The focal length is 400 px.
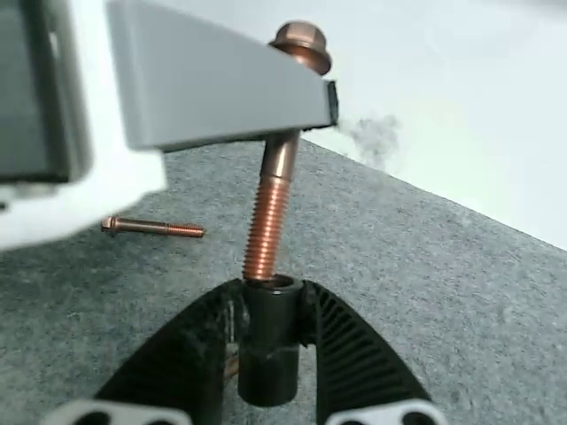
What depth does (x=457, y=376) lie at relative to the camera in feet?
0.842

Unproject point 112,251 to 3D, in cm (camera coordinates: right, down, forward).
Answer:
(-13.1, 2.8, 29.0)

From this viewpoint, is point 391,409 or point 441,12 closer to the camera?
point 391,409

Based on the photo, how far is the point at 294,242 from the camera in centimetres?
34.0

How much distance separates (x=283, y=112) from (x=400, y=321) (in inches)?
9.24

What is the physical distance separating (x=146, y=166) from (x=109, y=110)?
0.010 meters

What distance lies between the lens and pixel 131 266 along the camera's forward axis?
11.07 inches

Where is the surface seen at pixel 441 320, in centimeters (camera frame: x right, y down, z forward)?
(11.0, 7.9, 29.7)

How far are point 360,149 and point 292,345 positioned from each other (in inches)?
15.53

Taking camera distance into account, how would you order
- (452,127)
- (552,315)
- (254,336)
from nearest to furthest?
(254,336) < (552,315) < (452,127)

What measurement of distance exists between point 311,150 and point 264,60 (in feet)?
1.375

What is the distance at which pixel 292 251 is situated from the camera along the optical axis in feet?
1.084

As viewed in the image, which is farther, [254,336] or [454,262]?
[454,262]

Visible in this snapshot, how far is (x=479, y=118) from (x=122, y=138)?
0.414 meters

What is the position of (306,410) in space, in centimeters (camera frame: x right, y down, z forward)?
(0.7, 10.7, 21.8)

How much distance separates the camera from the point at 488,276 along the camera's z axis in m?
0.354

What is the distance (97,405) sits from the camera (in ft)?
0.230

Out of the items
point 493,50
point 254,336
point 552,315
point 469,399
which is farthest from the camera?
point 493,50

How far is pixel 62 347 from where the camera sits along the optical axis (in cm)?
22.2

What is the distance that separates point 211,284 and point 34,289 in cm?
10.9

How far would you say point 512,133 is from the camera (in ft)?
1.304

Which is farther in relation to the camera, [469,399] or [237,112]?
[469,399]

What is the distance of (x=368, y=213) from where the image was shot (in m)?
0.404
